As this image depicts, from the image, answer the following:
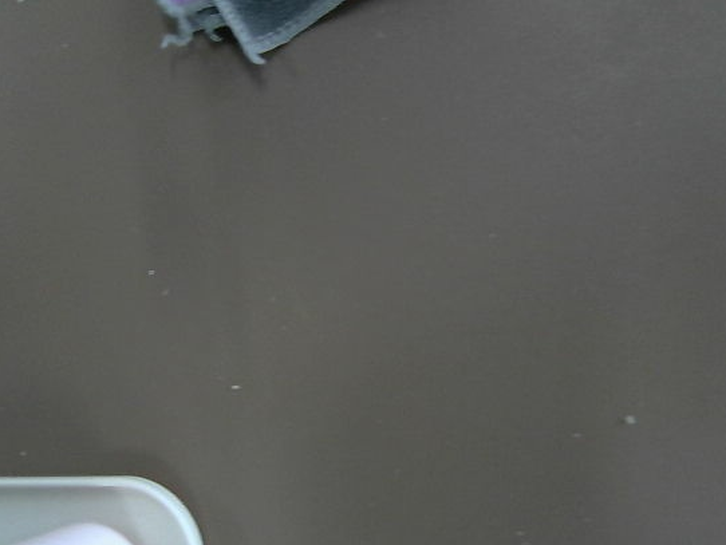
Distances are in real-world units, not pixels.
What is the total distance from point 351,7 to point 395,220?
0.086m

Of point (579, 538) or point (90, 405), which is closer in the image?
point (579, 538)

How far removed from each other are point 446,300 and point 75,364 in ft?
0.546

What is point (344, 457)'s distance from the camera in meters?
0.246

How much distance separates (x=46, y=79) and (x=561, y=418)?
261 mm

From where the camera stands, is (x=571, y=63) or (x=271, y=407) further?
(x=271, y=407)

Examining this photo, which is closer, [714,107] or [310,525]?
[714,107]

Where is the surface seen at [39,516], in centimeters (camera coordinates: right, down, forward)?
(-14.6, 11.0, 27.6)

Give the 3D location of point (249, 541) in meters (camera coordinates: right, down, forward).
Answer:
(-0.047, 0.112, 0.255)

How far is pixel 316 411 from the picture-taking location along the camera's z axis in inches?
9.79

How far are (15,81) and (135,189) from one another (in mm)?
79

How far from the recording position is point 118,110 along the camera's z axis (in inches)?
10.59

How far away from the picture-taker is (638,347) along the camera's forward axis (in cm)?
22.2

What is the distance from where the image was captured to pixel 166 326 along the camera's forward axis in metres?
0.264

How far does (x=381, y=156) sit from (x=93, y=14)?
144 mm

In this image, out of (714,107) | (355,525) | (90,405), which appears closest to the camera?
(714,107)

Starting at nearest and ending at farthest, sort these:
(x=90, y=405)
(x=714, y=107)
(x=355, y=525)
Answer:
(x=714, y=107) → (x=355, y=525) → (x=90, y=405)

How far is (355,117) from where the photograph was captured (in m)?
0.246

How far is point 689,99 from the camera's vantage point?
0.719ft

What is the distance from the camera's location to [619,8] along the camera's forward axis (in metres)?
0.224

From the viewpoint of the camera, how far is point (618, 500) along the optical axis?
224 mm

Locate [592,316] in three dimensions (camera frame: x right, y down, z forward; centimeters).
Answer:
(8.4, 1.6, 22.6)

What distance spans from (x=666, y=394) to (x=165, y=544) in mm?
211
